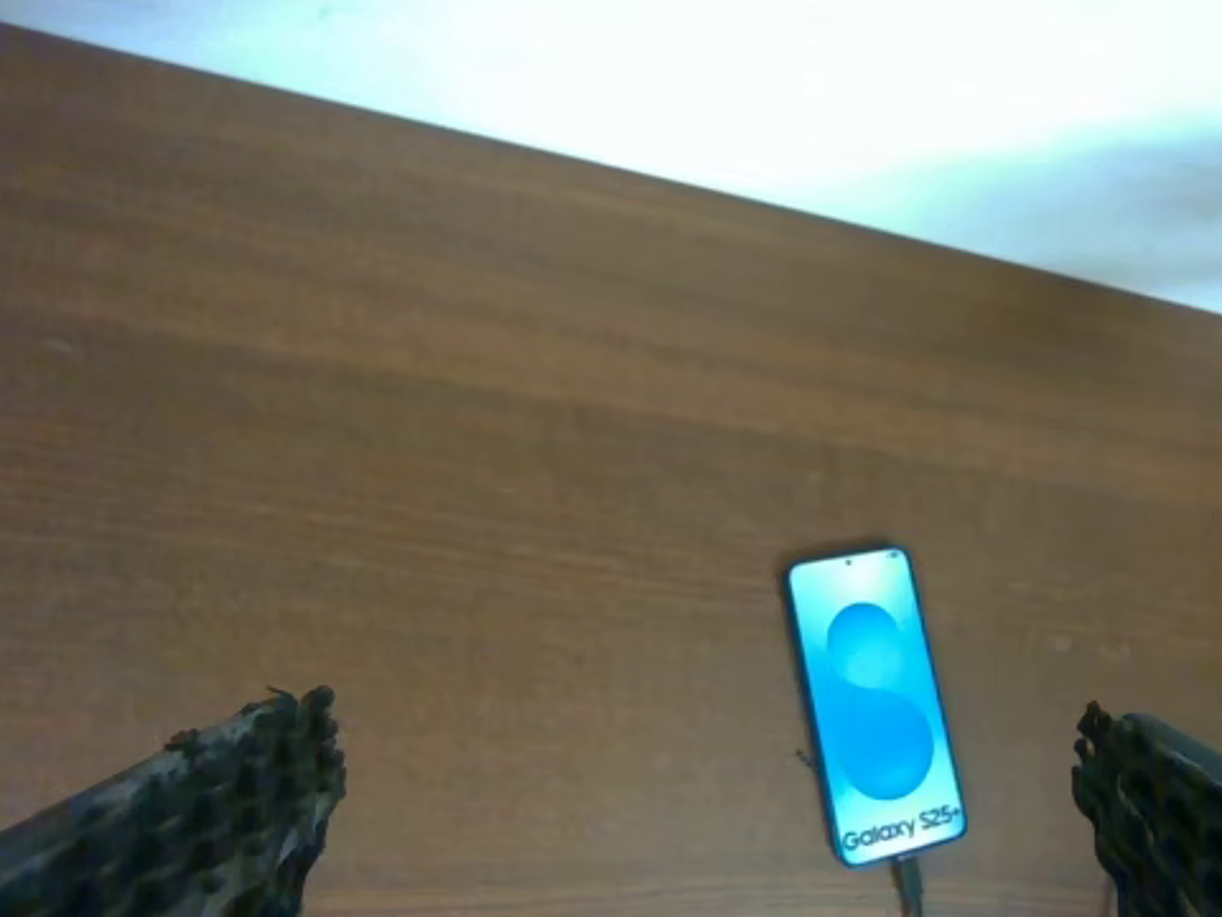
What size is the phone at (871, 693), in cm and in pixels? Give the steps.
Actual size ≈ 15.7 cm
Opposite edges: (844, 554), (903, 851)
Size in pixels = √((903 − 844)² + (851 − 554)²) = 303 px
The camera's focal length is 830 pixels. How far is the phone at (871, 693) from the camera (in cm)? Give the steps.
Depth = focal length × actual size / size in pixels = 830 × 15.7 / 303 = 43.0 cm
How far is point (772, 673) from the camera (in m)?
0.44
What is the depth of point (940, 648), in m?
0.47
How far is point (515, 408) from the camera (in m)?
0.44
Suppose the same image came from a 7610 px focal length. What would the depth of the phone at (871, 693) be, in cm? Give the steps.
Depth = focal length × actual size / size in pixels = 7610 × 15.7 / 303 = 394.3 cm
